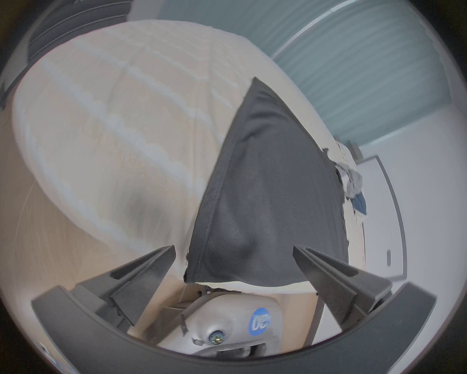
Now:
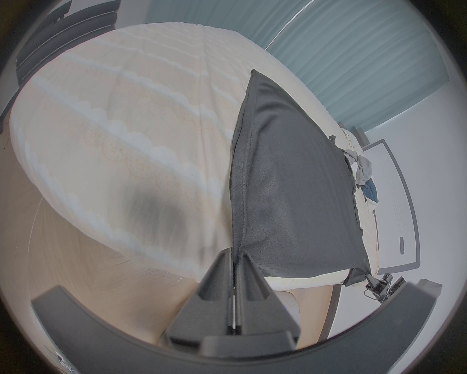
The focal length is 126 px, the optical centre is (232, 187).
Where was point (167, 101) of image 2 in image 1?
[165, 101]
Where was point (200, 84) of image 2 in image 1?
[199, 87]
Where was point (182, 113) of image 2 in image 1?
[177, 114]
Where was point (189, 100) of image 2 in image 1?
[186, 102]
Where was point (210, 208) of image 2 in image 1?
[194, 207]
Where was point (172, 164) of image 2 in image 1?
[162, 162]
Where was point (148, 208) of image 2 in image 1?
[135, 202]
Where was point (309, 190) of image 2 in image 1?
[295, 199]
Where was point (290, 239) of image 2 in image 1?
[271, 244]
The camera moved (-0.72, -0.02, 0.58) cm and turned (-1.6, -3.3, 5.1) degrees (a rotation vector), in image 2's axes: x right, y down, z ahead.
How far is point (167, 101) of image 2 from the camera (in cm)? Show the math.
In image 1: (165, 101)
Lens distortion: too large to triangulate
Estimated depth ≈ 11.6 cm
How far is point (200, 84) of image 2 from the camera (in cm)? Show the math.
In image 1: (199, 87)
Lens distortion: too large to triangulate
Estimated depth ≈ 14.9 cm
